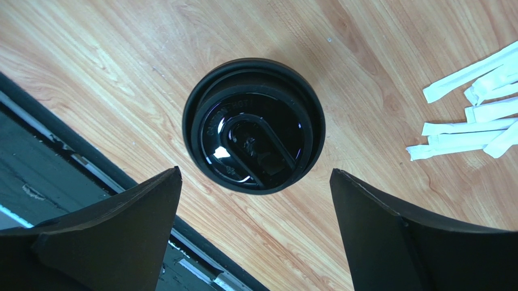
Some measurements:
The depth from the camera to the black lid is 14 cm.
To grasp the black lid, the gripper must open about 8 cm.
